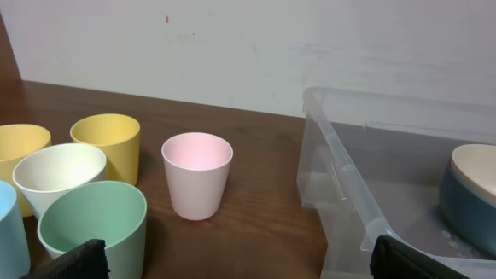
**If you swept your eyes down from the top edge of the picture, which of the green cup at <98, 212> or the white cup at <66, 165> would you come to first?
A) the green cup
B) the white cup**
B)

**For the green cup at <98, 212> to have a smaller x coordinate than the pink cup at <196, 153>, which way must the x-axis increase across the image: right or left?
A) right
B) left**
A)

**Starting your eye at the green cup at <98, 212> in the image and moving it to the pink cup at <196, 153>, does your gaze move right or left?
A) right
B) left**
A)

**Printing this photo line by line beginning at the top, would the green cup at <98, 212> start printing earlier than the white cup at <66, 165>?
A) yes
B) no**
B)

